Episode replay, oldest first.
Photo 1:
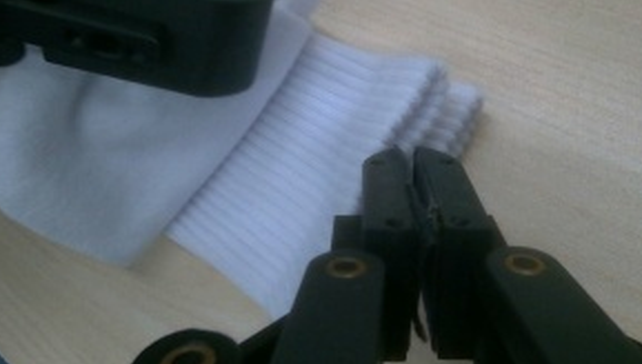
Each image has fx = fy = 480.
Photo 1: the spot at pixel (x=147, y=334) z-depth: 15.7 centimetres.
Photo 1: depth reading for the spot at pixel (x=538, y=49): 12.2 centimetres.
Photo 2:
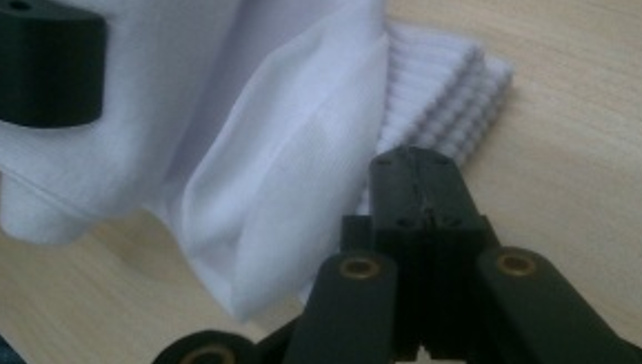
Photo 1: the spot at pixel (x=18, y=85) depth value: 15.1 centimetres.
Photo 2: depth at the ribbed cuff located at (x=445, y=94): 9.2 centimetres.
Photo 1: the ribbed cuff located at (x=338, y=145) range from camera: 11.1 centimetres.
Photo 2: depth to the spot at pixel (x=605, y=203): 10.6 centimetres.
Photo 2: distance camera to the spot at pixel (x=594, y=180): 10.8 centimetres.
